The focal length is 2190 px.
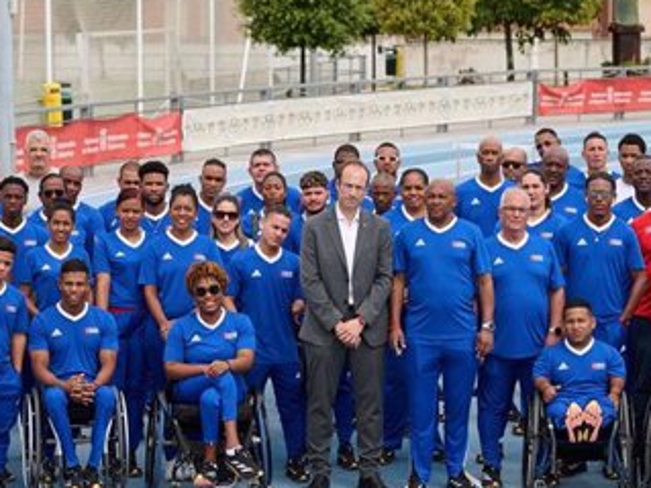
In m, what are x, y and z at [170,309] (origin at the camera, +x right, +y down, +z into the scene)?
(-0.96, 0.40, 13.58)

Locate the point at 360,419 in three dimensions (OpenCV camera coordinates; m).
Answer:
(0.21, 1.06, 13.14)

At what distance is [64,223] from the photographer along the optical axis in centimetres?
1339

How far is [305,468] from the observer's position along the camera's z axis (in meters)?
13.6

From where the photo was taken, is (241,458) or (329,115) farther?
(329,115)

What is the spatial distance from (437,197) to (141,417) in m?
2.58

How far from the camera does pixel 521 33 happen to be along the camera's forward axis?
2637 inches

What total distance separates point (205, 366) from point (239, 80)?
97.1 ft

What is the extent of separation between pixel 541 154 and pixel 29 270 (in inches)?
168

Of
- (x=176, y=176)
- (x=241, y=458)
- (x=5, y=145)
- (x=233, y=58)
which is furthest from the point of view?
(x=233, y=58)

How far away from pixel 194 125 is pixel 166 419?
2499cm

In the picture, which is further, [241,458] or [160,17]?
[160,17]

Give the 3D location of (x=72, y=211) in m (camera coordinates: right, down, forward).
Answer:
(-1.59, -0.21, 13.87)

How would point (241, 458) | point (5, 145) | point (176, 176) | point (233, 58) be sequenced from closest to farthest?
point (241, 458), point (5, 145), point (176, 176), point (233, 58)

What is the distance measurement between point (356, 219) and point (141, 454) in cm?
259

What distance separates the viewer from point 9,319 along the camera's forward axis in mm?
12846

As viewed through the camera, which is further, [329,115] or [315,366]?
[329,115]

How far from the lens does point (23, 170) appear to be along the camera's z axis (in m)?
30.7

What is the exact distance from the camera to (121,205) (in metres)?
13.8

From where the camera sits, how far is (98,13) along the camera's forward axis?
3668cm

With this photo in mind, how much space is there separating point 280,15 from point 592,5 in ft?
71.2

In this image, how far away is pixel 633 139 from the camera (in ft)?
52.7

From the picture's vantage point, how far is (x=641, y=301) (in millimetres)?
13700
